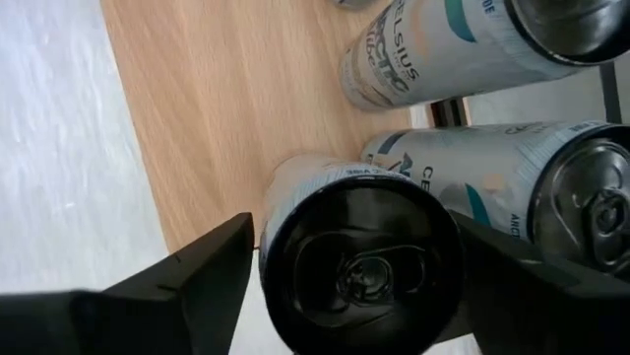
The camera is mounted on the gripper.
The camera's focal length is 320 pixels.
> Homework: in the wrist camera image, how far above or below the gripper axis is the board at pixel (226, 108), in millimeters?
22 millimetres up
> Please find the distance between the silver can at pixel (359, 261) and the gripper's fingertips. (Unit: millimeters)
About 24 millimetres
> remaining fingertip advance to the board at pixel (226, 108), in millimeters?
About 128 millimetres
> Sideways, where's the board at pixel (226, 108) compared to the fingertips, in millimeters?
72 millimetres left
